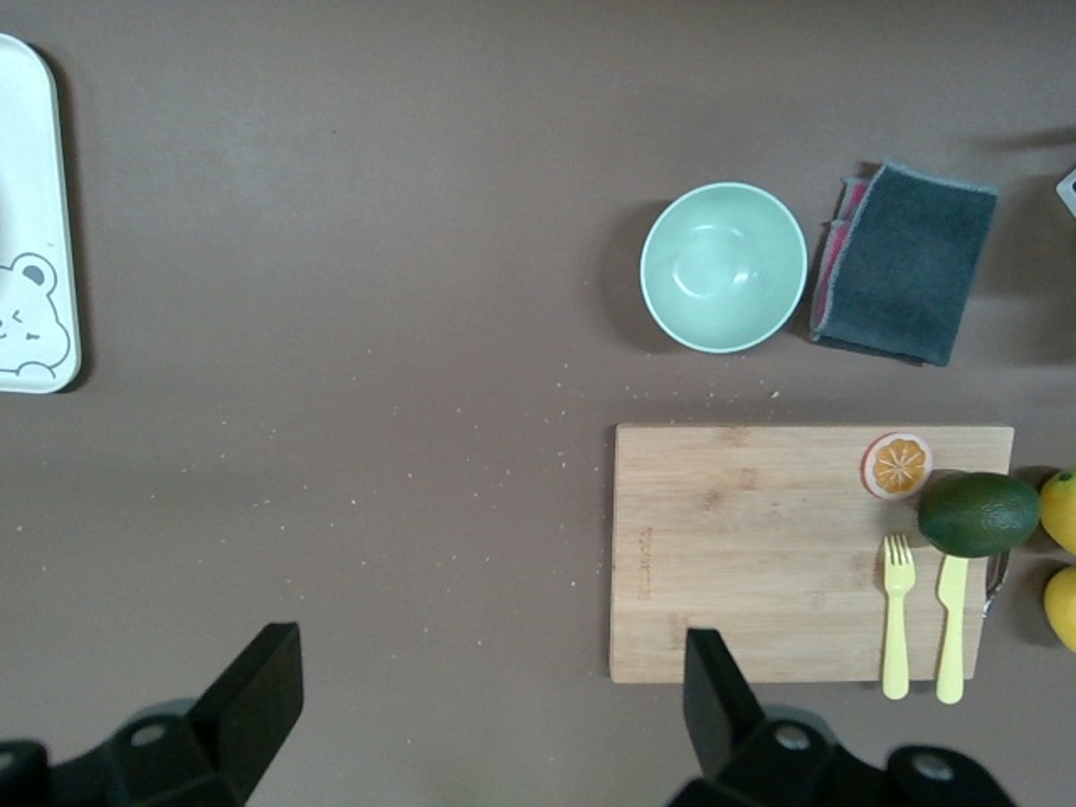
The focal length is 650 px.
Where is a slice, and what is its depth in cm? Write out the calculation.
Location: (898, 461)
Endpoints: (863, 466), (932, 466)
Size in pixels = 932 - 863 = 69 px
True size: about 5.8 cm
Depth = focal length * true size / size in pixels = 650 * 5.8 / 69 = 54.6 cm
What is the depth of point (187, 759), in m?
0.10
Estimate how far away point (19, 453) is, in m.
0.55
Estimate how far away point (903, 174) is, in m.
0.49
